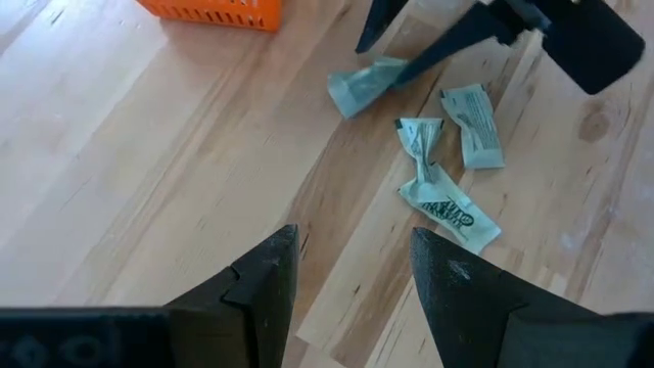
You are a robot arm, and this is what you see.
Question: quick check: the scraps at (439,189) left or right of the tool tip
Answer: right

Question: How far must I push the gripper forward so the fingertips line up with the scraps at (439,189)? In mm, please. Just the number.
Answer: 96

